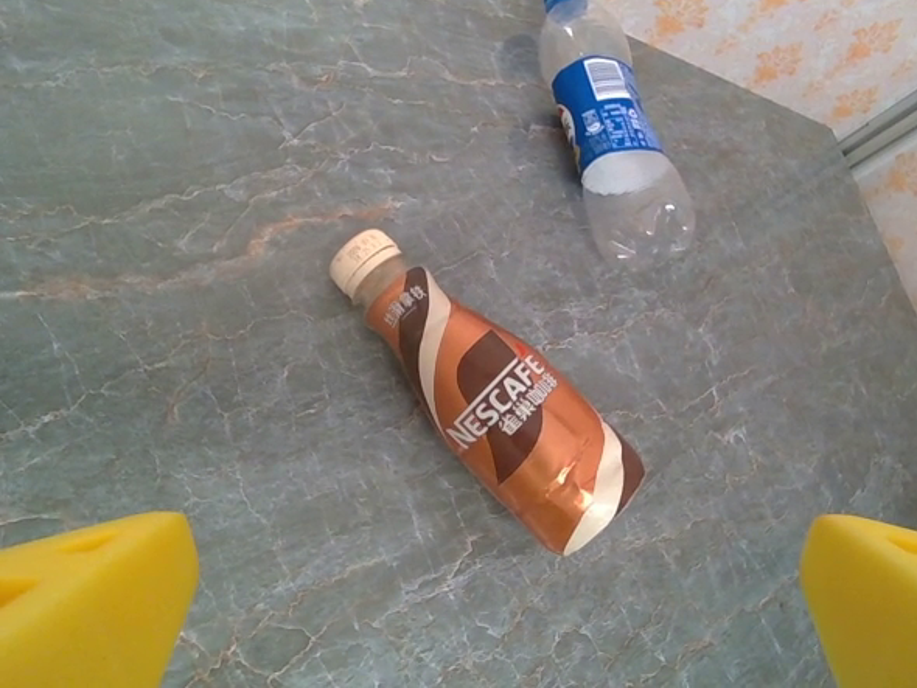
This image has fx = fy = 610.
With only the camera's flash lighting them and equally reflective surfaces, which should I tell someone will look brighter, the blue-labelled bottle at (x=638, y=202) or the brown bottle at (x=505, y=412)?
the brown bottle
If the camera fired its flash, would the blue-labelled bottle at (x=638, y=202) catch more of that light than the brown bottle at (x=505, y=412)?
no
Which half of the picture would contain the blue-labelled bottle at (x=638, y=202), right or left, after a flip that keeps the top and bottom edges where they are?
left
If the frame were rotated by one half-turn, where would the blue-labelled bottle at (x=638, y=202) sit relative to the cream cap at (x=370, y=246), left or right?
left
